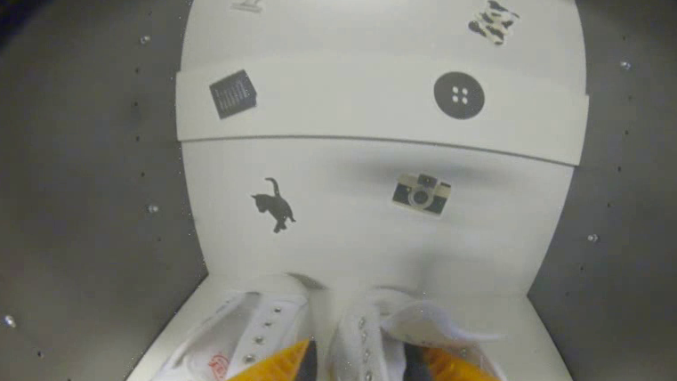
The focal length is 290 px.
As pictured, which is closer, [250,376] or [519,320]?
[250,376]

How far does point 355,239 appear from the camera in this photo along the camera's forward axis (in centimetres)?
24.4

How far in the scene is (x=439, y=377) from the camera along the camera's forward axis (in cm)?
8.9

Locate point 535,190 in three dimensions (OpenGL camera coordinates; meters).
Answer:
(0.165, 0.007, -0.207)

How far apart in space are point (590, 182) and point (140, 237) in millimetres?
360

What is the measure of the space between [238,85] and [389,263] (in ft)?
0.705

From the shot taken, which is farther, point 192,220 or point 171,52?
point 192,220

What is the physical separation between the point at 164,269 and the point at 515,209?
12.14 inches

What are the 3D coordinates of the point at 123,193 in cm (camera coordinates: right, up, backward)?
(-15.5, 0.6, -16.9)

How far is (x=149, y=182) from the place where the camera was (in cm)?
19.8

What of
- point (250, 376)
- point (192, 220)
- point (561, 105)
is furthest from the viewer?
point (192, 220)

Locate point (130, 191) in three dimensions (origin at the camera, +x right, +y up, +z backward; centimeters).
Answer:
(-15.4, 0.7, -17.7)

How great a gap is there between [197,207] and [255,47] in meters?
0.171

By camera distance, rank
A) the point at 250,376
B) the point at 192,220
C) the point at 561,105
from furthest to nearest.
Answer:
the point at 192,220
the point at 561,105
the point at 250,376

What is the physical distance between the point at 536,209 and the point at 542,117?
0.301 feet

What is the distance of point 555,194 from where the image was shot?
8.05 inches

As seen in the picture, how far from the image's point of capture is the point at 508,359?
16.7 centimetres

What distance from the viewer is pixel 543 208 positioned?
0.691 feet

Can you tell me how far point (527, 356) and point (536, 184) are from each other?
0.554 feet

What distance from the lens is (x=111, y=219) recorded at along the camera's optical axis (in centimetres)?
15.8

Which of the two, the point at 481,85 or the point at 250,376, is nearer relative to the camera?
the point at 250,376

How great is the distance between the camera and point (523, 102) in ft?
0.613

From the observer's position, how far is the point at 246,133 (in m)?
0.224
